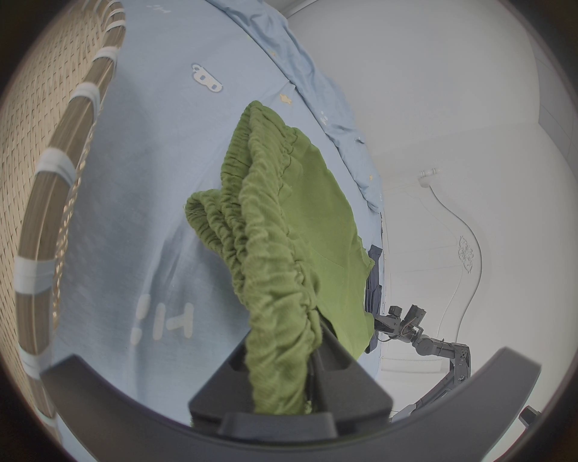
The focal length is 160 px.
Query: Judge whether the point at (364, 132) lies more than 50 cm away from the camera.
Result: yes
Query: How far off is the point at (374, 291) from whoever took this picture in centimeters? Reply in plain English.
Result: The depth is 54.1 cm.
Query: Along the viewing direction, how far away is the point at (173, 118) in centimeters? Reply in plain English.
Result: Close to 9.9 cm.
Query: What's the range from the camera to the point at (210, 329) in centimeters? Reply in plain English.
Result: The depth is 10.4 cm.
